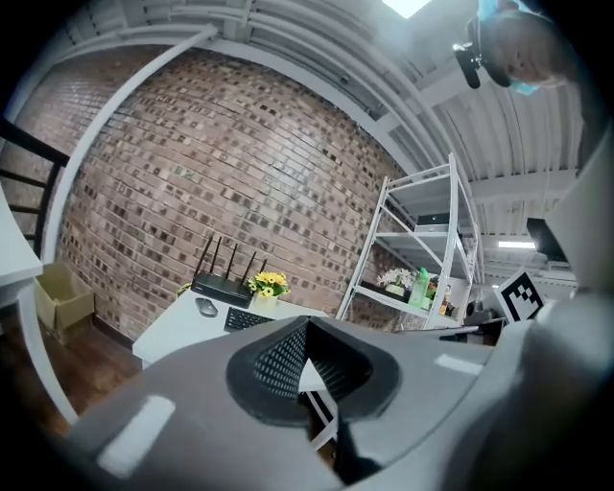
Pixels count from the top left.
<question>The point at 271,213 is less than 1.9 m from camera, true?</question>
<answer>Yes.</answer>
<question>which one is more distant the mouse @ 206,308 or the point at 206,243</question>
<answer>point at 206,243</answer>
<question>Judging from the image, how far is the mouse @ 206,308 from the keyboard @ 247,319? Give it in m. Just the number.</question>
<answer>0.139</answer>
